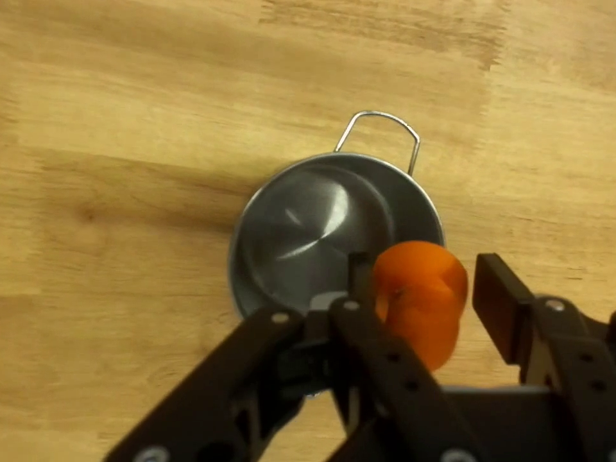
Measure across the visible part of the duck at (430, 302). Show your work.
True span ≈ 3.7 cm
Opposite edges: (382, 253), (458, 330)
Apparent span = sqrt((458 - 382)^2 + (330 - 253)^2) = 108 px
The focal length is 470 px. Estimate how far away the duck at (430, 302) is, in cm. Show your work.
Distance from the camera = focal length * true span / apparent span = 470 * 3.7 / 108 = 16.1 cm
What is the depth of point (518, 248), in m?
0.29
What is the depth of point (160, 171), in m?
0.25
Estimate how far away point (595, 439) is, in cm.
7.2
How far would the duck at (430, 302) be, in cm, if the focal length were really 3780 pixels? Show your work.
Distance from the camera = focal length * true span / apparent span = 3780 * 3.7 / 108 = 129.5 cm
